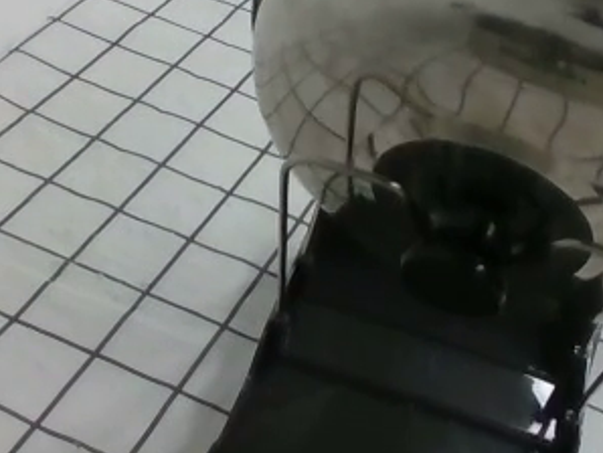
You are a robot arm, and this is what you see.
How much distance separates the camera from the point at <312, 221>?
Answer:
approx. 0.607 meters
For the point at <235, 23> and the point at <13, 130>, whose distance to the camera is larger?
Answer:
the point at <235, 23>
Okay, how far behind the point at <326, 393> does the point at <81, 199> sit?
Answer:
approx. 0.096 meters
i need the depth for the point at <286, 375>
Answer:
approx. 0.533 meters
